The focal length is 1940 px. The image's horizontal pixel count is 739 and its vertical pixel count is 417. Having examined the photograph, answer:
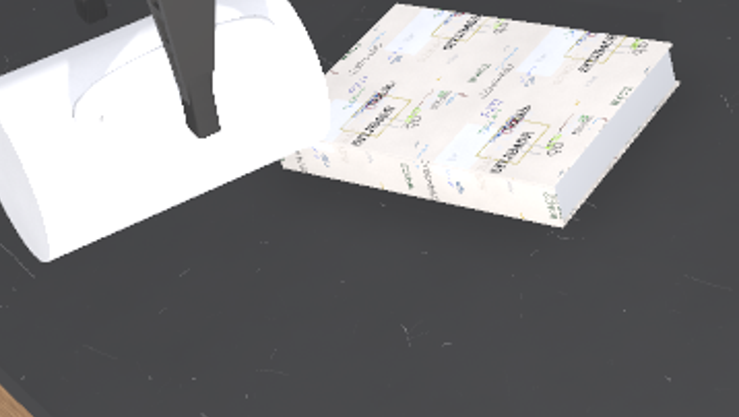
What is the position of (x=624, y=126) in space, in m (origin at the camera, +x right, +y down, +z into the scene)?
(0.134, -0.043, 1.018)

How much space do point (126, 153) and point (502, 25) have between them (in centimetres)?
46.3

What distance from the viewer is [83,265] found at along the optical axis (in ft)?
3.515

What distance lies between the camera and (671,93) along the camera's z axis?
3.439 ft

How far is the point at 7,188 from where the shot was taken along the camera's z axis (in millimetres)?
699

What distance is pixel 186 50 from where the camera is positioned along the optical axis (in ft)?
2.054

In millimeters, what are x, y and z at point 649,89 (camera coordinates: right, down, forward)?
(149, -63, 1032)

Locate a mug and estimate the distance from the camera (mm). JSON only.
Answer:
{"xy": [135, 137], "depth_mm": 672}

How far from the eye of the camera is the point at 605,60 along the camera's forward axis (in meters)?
1.043

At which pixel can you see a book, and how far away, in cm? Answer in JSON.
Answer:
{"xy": [486, 110], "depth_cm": 103.6}

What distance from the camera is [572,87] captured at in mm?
1031

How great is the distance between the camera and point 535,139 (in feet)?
3.292

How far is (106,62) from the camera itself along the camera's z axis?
2.227 feet
